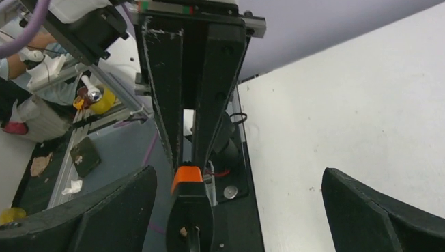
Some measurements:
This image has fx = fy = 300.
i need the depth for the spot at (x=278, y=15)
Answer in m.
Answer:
Around 0.726 m.
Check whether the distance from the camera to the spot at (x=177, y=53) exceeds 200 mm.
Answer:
No.
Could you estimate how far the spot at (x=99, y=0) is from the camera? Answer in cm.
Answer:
Around 35.6 cm.
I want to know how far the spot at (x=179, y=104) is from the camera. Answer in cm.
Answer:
Around 18.8 cm.
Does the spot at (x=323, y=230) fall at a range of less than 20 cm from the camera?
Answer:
No.
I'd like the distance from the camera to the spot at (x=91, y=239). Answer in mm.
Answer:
Around 87 mm.
